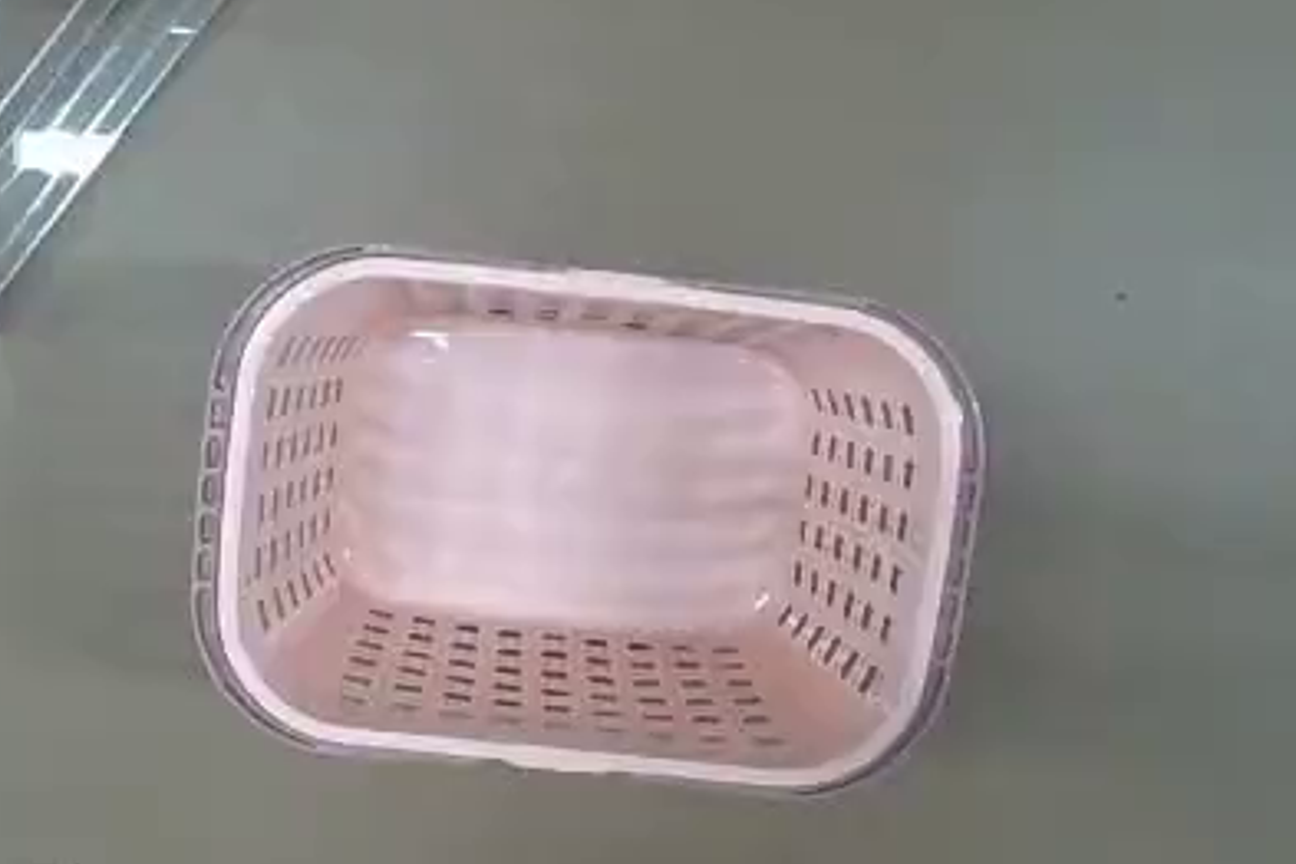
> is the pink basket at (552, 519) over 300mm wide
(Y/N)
N
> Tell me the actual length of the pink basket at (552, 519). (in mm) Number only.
301
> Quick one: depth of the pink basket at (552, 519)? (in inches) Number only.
26.2
